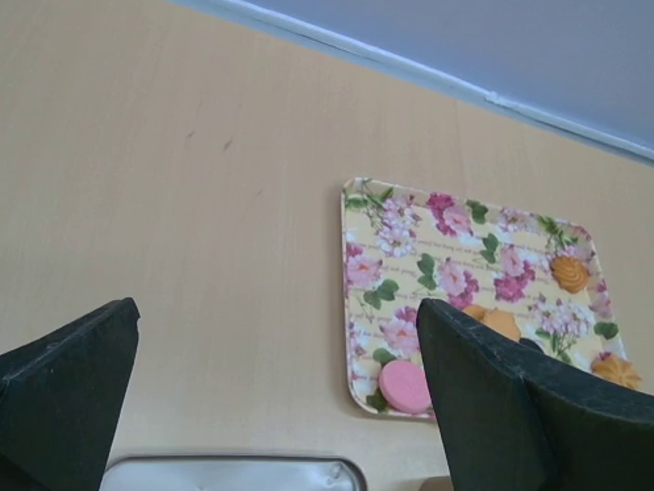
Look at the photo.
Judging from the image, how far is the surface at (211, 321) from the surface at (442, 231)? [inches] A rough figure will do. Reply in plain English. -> The direct distance between the surface at (211, 321) and the surface at (442, 231) works out to 10 in.
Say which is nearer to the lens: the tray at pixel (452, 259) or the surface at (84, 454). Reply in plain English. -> In this photo, of the tray at pixel (452, 259) and the surface at (84, 454), the one closer to the camera is the surface at (84, 454).
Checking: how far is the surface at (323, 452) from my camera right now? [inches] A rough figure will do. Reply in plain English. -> Seen from the camera, the surface at (323, 452) lies at a depth of 15 in.
